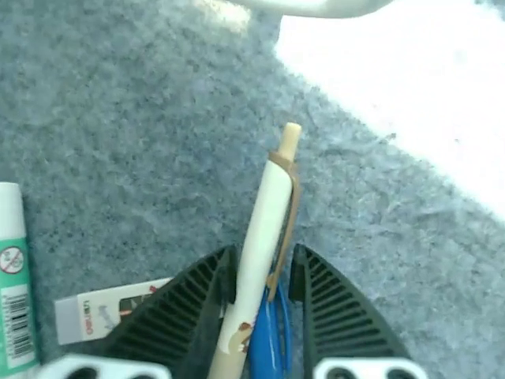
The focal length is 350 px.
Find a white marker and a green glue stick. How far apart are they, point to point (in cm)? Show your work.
White marker: pixel (276, 187), depth ≈ 11.3 cm
Green glue stick: pixel (18, 349), depth ≈ 12.6 cm
Difference in the image plane ≈ 10.8 cm
Depth difference = 12.6 - 11.3 = 1.3 cm
Total distance = sqrt(difference in the image plane^2 + depth difference^2) = sqrt(10.8^2 + 1.3^2) = 10.9 cm
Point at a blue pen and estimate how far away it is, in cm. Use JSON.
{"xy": [267, 365], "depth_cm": 12.0}
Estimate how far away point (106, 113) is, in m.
0.15
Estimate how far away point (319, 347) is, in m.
0.08
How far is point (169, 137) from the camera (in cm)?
14.4
